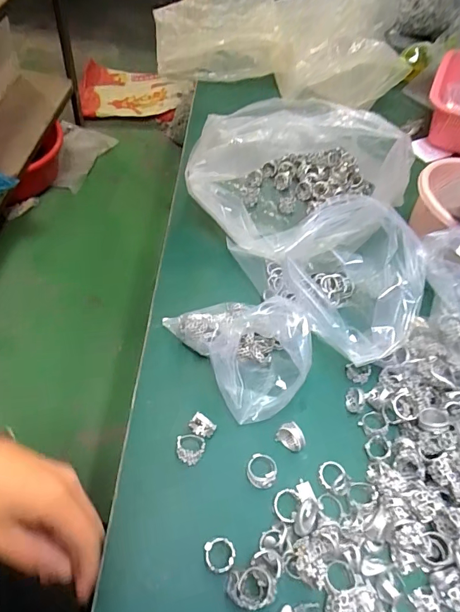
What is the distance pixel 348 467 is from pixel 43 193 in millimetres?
1382

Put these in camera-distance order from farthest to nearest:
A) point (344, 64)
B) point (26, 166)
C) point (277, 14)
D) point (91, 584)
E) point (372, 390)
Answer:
point (26, 166)
point (277, 14)
point (344, 64)
point (372, 390)
point (91, 584)

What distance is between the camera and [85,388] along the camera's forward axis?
1155 millimetres

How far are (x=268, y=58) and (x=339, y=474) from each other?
0.66m

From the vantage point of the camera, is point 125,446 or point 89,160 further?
point 89,160

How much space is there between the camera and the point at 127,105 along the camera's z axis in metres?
1.61

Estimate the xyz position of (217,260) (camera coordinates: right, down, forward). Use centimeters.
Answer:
(-1.5, -5.3, 48.0)

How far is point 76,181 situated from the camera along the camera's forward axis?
4.823 feet

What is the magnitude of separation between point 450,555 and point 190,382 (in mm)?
245

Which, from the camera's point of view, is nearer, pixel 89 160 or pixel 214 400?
pixel 214 400

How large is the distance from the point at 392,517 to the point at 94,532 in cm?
22.7

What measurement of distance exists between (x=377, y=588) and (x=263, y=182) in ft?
1.51

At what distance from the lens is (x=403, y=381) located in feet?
1.34

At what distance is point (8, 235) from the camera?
1.27m

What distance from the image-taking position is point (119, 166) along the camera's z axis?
1.57 metres

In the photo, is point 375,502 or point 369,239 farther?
point 369,239

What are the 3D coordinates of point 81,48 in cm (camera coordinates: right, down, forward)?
(-67.5, -117.2, 188.3)

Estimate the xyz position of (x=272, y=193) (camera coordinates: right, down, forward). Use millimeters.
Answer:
(57, -151, 555)

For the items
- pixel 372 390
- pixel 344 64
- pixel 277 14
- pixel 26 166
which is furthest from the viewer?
pixel 26 166

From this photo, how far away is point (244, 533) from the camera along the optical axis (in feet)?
1.05

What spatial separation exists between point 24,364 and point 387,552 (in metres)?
1.06

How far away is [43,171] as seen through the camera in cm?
138.0

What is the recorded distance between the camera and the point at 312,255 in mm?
466
